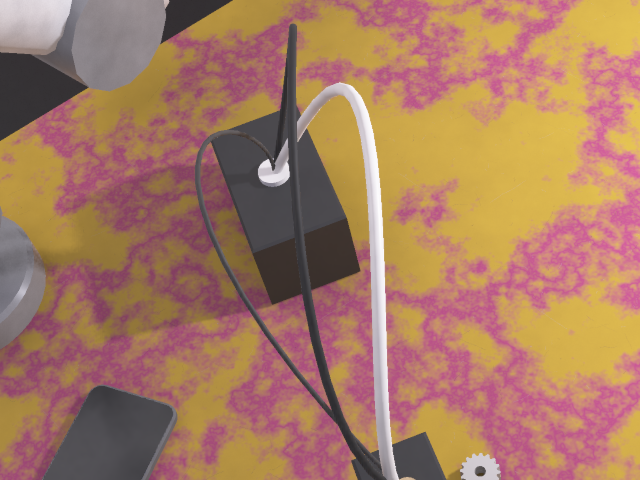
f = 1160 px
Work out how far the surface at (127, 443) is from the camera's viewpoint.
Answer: 34.7in
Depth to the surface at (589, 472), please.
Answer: 32.1in
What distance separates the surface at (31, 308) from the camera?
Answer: 37.9in
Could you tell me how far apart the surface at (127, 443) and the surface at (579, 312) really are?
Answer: 14.1in
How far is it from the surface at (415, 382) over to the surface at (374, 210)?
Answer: 9.7in
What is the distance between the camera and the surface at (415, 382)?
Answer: 34.6in
